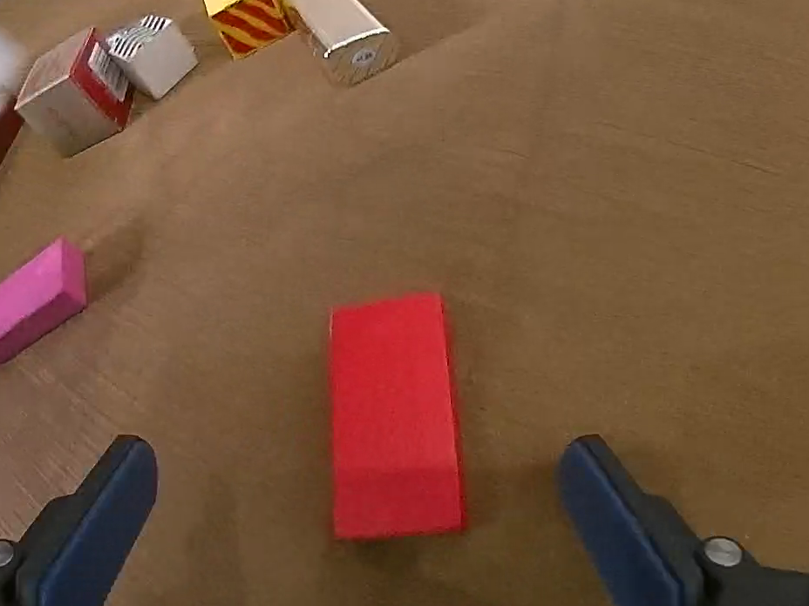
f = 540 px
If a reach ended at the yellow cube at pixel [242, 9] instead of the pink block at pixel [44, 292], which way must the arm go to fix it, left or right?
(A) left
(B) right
A
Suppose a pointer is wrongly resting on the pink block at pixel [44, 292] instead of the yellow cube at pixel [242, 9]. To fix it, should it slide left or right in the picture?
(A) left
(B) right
B
